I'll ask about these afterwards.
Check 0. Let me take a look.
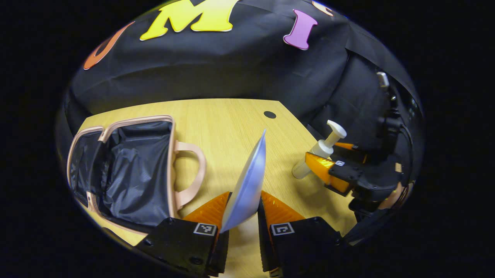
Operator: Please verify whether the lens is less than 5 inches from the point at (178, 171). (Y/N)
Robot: N
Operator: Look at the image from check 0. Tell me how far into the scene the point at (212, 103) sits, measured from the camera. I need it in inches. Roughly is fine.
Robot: 19 inches
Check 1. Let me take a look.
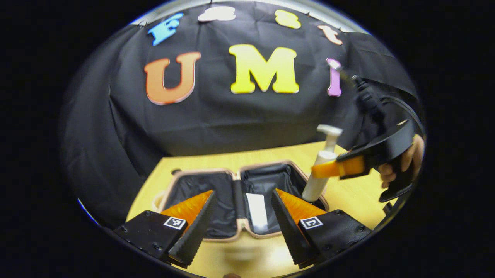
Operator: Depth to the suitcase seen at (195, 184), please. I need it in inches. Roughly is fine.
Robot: 16 inches
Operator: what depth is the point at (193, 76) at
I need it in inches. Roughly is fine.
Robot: 19 inches
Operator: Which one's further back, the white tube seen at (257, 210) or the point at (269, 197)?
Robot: the point at (269, 197)
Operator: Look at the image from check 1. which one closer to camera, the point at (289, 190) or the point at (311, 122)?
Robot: the point at (289, 190)
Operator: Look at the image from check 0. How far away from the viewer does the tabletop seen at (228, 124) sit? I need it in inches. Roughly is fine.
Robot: 16 inches
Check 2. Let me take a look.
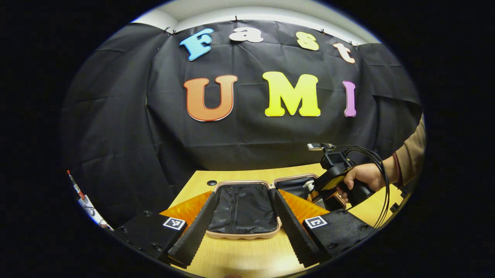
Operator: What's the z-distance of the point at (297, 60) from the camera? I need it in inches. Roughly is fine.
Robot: 22 inches
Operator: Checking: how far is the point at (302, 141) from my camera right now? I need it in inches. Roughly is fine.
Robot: 26 inches
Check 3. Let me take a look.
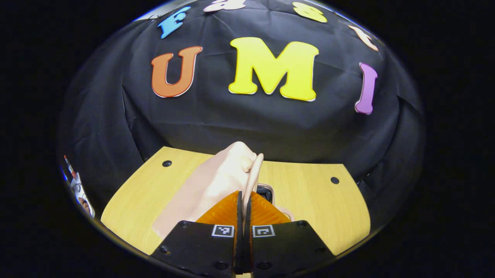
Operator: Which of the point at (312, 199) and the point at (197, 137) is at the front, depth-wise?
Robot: the point at (312, 199)
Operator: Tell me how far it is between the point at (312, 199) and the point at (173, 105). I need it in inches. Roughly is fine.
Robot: 30 inches
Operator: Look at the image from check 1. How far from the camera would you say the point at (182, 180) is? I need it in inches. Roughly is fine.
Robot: 16 inches
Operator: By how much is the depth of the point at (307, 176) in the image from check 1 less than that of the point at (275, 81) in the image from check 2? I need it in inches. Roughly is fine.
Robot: 9 inches
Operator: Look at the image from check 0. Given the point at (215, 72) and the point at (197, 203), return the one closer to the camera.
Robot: the point at (197, 203)
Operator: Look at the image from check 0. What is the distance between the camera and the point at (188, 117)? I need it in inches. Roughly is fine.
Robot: 15 inches
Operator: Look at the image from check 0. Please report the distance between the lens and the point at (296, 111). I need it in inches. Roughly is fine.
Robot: 28 inches
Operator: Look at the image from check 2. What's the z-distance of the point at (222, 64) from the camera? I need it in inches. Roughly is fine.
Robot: 23 inches
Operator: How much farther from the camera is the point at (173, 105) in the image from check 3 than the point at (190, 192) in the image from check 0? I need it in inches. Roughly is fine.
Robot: 12 inches
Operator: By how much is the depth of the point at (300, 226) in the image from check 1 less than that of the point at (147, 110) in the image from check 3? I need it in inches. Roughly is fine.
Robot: 18 inches
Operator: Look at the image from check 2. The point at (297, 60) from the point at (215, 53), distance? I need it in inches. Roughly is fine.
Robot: 20 inches
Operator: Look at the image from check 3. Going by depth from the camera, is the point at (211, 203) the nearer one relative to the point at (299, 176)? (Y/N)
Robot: Y
